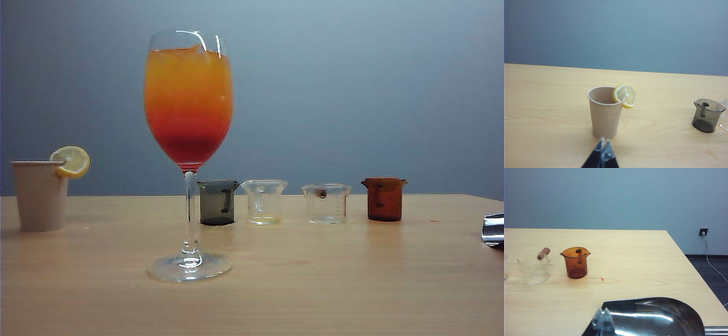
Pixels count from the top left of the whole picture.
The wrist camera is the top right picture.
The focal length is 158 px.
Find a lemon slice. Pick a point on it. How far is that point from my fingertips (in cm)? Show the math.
Where the fingertips would meet: at (603, 148), depth ≈ 9.5 cm
Lemon slice: at (625, 96), depth ≈ 31.3 cm
Ahead = object depth - fingertip depth = 31.3 - 9.5 = 21.8 cm
Right of the fingertips ≈ 2.2 cm
Down from the fingertips ≈ -1.5 cm
Distance = √(ahead² + right² + down²) = √(21.8² + 2.2² + (-1.5)²) = 22.0 cm
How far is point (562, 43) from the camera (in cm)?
68.6
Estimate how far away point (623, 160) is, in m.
0.291
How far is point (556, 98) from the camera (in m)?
0.470
